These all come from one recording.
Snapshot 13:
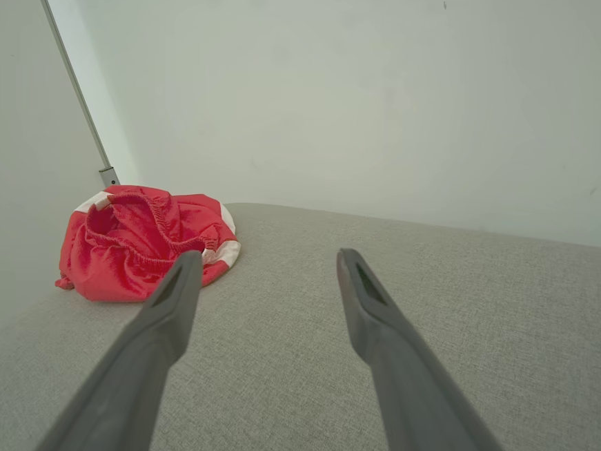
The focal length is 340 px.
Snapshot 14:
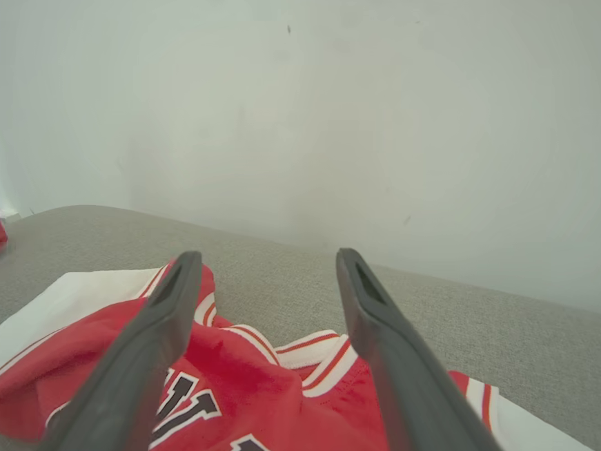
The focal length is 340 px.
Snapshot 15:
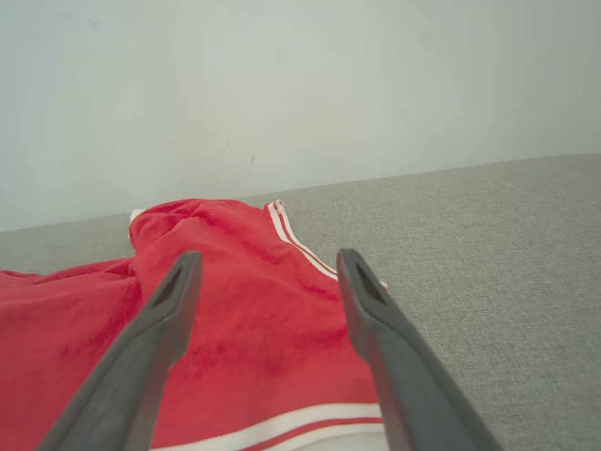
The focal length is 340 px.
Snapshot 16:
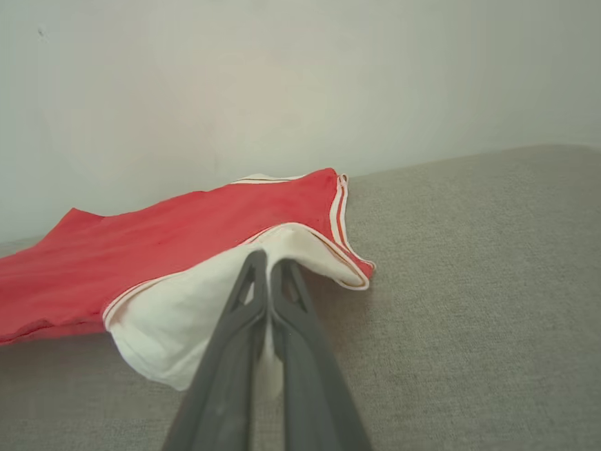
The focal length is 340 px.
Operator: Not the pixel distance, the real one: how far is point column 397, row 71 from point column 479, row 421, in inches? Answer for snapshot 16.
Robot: ~17.8 in
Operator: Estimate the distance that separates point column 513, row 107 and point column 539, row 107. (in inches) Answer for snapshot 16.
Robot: ~1.4 in
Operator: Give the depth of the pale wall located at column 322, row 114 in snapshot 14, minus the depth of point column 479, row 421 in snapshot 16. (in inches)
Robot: 12.5 in
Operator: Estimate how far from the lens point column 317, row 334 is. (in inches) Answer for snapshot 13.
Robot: ~9.9 in
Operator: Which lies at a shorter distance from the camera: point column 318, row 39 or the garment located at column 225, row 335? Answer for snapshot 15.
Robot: The garment located at column 225, row 335
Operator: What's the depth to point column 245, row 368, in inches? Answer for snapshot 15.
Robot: ~6.9 in
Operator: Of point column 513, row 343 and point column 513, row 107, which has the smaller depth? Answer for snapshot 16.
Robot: Point column 513, row 343
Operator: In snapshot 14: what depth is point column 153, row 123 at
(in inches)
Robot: ~24.5 in
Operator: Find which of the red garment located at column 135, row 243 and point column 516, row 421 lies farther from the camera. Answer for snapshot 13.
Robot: The red garment located at column 135, row 243
